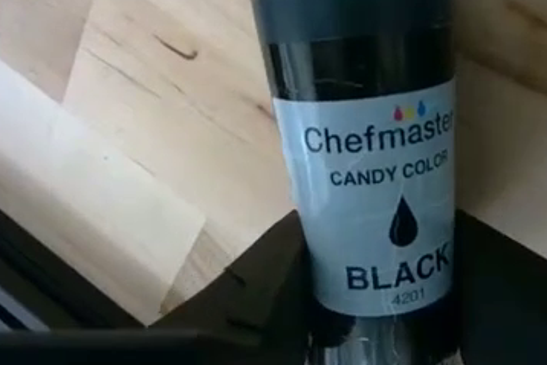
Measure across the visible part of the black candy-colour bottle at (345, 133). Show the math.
True size ≈ 2.8 cm
Endpoints: (282, 135), (453, 131)
Size in the image = √((453 − 282)² + (135 − 131)²) = 171 px
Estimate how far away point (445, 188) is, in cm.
8.4
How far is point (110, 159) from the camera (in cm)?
14.5
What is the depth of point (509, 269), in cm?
7.5
